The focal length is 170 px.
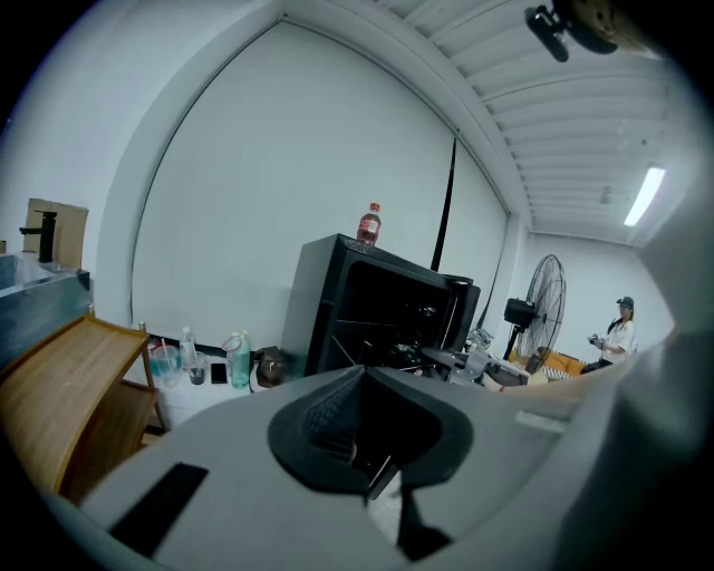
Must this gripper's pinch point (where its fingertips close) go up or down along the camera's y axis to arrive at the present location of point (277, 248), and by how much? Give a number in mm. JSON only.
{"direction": "up", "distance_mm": 219}

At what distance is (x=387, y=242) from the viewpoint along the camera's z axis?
100.4 cm

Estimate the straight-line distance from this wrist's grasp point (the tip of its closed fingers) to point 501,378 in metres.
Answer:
0.240

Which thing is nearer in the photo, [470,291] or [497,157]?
[470,291]

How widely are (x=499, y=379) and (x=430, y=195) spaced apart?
1.280 meters

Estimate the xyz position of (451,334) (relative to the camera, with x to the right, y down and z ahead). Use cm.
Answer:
(25.4, 13.7, 43.0)

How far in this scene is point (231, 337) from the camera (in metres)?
0.590

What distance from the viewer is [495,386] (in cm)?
16.6

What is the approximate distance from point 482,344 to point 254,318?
2.434 meters

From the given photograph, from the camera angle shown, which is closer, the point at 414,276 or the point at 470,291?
the point at 414,276

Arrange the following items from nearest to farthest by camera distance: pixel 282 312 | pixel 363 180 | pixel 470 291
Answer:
pixel 470 291
pixel 282 312
pixel 363 180

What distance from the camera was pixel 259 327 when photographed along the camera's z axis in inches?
28.12

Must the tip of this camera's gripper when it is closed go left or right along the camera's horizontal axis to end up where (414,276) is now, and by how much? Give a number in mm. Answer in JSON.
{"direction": "right", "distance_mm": 107}

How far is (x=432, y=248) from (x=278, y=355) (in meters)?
1.233

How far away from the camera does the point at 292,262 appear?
751 mm

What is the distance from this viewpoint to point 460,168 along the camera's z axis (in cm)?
129.6

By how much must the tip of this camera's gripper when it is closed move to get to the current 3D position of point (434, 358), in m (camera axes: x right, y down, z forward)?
(0.127, 0.081, 0.170)

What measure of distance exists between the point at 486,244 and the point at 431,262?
1.185 meters

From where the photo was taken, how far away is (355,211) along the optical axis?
0.863 m

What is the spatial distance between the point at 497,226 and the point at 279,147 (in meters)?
2.638

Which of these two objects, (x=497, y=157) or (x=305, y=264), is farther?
(x=497, y=157)

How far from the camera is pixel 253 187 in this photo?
1.981 ft

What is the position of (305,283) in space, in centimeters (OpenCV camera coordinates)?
(-13.2, -0.3, 39.2)

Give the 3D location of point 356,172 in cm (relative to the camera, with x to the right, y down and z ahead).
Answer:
(-2.1, -61.7, 82.3)

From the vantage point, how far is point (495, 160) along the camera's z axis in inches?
54.27

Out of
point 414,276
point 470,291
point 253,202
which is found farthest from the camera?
point 253,202

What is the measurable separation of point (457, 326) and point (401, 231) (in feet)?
2.544
